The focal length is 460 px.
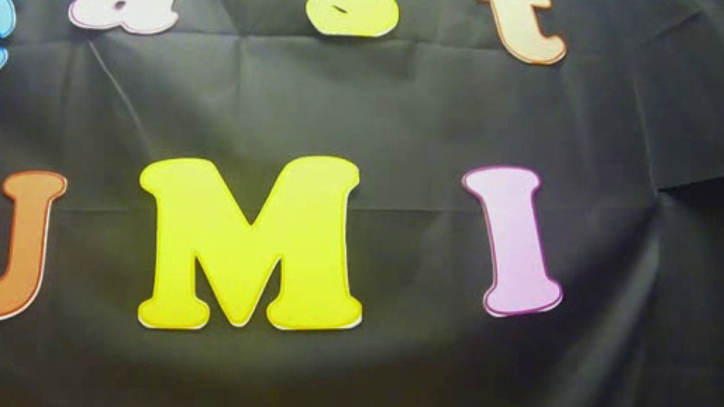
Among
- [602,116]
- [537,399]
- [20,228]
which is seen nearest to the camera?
[20,228]

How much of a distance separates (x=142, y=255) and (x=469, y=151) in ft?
2.027

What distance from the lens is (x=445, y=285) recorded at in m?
0.750

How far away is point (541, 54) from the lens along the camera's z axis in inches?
37.71

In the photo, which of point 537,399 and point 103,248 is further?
point 537,399

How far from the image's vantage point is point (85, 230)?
2.085ft

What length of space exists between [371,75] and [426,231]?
346mm

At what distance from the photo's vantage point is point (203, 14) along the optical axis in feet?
2.584

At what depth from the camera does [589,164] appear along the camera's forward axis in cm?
89.7

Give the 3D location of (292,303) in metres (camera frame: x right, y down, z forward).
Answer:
(-0.104, 0.176, 0.681)

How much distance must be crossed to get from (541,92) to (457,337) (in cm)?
60.9

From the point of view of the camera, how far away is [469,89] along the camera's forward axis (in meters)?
0.889

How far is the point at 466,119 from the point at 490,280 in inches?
13.65

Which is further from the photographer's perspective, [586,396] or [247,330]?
[586,396]

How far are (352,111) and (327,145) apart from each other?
9.2 centimetres

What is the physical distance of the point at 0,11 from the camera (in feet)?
2.122

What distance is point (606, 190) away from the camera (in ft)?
2.904

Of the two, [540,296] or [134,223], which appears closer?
[134,223]

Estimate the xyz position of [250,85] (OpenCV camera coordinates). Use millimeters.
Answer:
(-191, -243, 772)

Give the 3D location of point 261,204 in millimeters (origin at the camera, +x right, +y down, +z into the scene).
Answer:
(-160, 2, 713)

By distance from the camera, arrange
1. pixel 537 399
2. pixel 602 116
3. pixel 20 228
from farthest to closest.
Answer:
pixel 602 116 > pixel 537 399 > pixel 20 228

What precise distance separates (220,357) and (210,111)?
18.35 inches

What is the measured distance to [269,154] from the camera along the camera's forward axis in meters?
0.742
